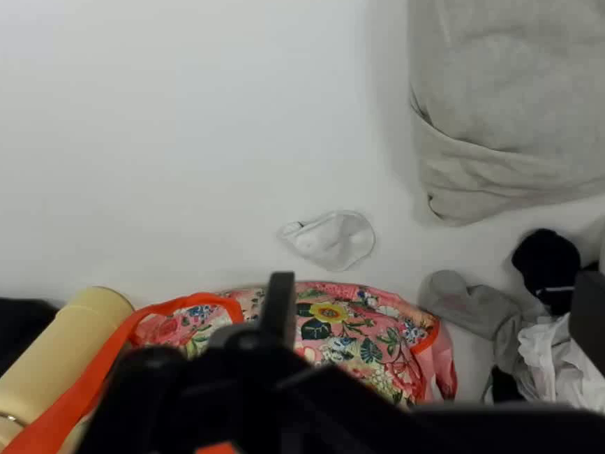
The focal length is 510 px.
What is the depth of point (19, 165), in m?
0.633
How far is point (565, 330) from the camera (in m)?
0.554
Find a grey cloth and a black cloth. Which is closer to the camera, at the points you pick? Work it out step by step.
Grey cloth: pixel (585, 79), depth: about 43.9 cm
Black cloth: pixel (547, 255), depth: about 57.0 cm
Depths: 43.9 < 57.0
Closer: grey cloth
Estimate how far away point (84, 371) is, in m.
0.616
